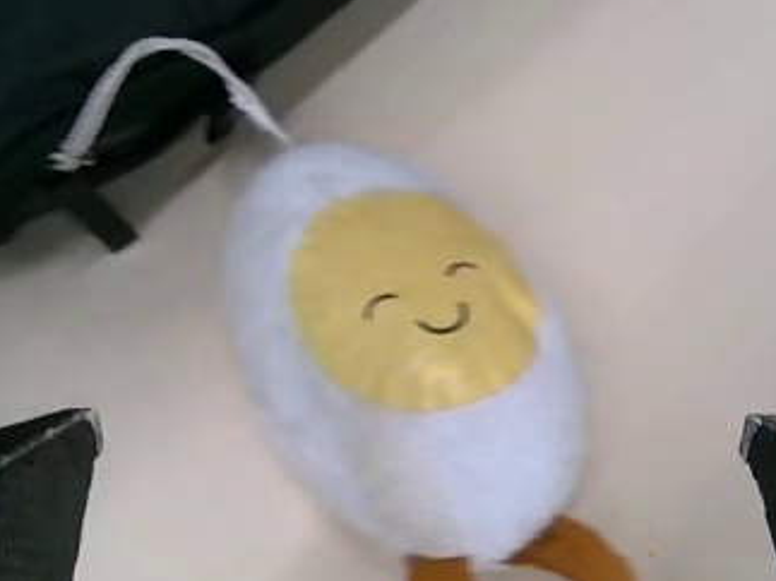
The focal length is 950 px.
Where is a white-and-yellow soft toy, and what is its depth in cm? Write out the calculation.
Position in the image: (407, 363)
Opposite edges: (269, 426), (521, 268)
Size in pixels = sqrt((521 - 269)^2 + (426 - 268)^2) = 297 px
Actual size: about 5.9 cm
Depth = focal length * actual size / size in pixels = 950 * 5.9 / 297 = 18.9 cm
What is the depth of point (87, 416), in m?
0.105
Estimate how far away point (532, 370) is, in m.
0.179
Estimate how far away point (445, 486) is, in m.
0.172
